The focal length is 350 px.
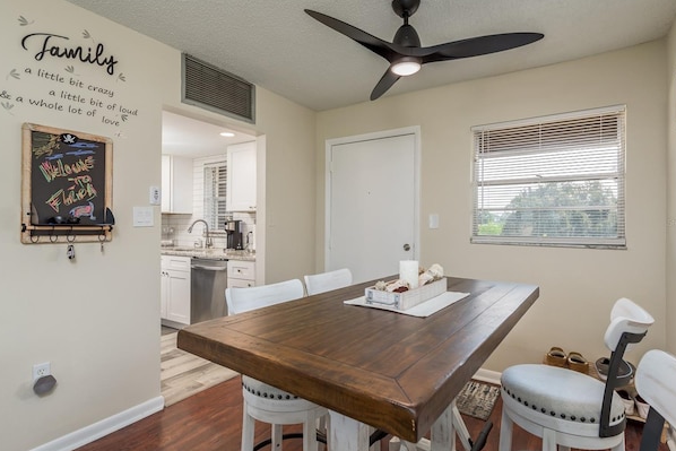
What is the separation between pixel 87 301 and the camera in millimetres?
2088

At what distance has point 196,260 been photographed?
13.4ft

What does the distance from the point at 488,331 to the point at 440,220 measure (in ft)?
6.68

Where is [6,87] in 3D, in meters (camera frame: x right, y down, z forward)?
(-1.63, -0.68, 1.77)

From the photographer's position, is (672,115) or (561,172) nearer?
(672,115)

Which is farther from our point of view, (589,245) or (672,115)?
(589,245)

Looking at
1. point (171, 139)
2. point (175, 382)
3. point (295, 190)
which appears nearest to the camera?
point (175, 382)

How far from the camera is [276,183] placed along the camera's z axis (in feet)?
11.1

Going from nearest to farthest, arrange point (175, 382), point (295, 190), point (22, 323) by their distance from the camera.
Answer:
point (22, 323)
point (175, 382)
point (295, 190)

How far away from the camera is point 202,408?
2.41 meters

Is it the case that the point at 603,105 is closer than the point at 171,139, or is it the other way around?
the point at 603,105

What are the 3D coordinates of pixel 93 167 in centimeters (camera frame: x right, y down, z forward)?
(-142, -34, 208)

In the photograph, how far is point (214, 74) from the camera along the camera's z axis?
2764 millimetres

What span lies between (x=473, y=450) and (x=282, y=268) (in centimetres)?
229

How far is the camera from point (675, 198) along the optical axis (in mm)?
2057

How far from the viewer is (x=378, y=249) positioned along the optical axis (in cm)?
349

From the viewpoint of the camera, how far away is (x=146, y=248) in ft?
7.78

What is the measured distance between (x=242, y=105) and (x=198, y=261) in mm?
1939

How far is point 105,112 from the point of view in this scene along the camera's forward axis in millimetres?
2136

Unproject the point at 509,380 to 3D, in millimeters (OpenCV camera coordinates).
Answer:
(695, 627, 1419)

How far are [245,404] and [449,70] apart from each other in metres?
2.67

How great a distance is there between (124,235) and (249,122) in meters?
1.39

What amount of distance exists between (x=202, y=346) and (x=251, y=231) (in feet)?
12.3
